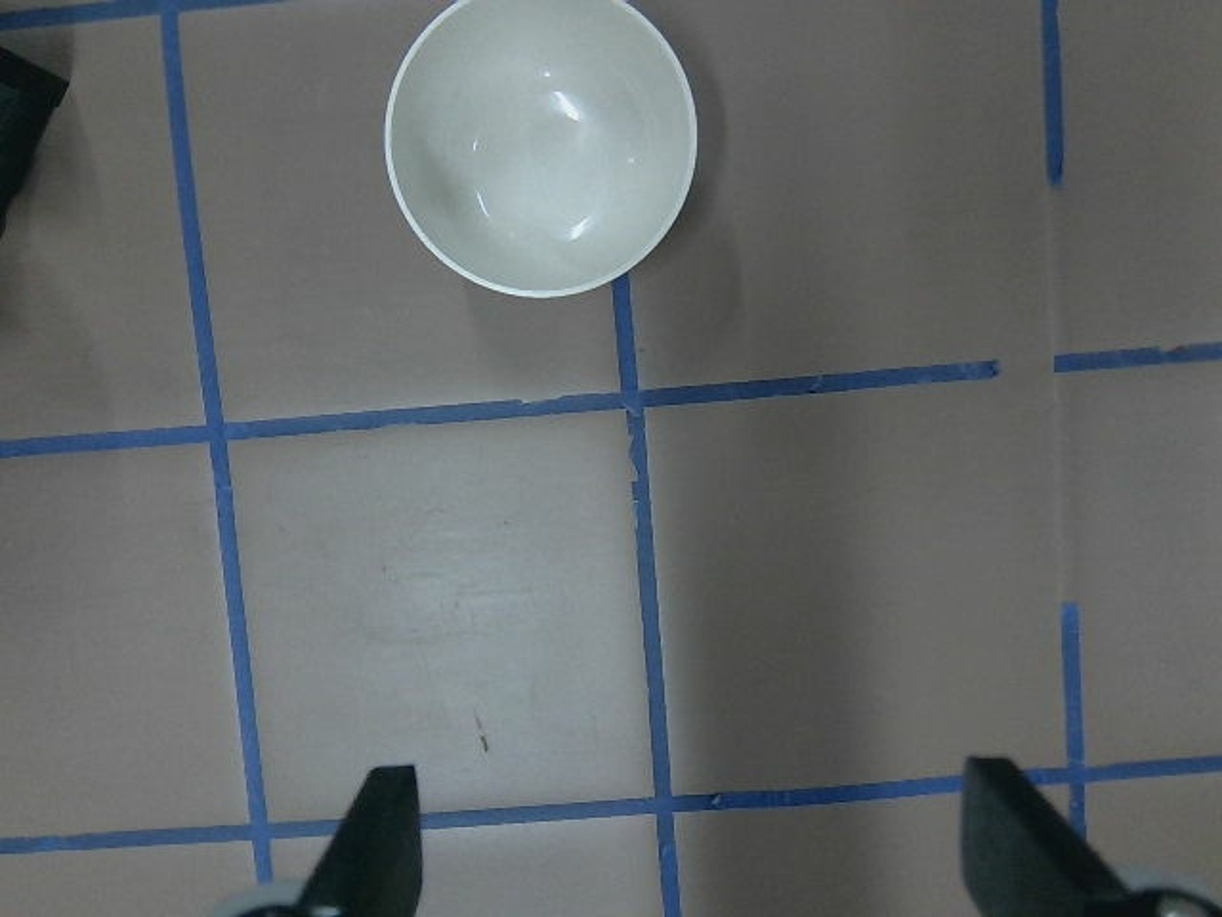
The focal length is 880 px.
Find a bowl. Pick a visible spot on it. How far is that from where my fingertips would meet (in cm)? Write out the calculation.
Where the fingertips would meet: at (684, 779), depth ≈ 16.0 cm
Bowl: at (541, 115), depth ≈ 48.9 cm
Forward = object depth - fingertip depth = 48.9 - 16.0 = 32.9 cm
Right of the fingertips ≈ -5.5 cm
Down from the fingertips ≈ -24.8 cm
Total distance = sqrt(forward^2 + right^2 + down^2) = sqrt(32.9^2 + (-5.5)^2 + (-24.8)^2) = 41.6 cm
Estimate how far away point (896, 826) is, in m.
0.522
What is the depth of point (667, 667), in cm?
51.7
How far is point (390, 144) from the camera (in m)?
0.432
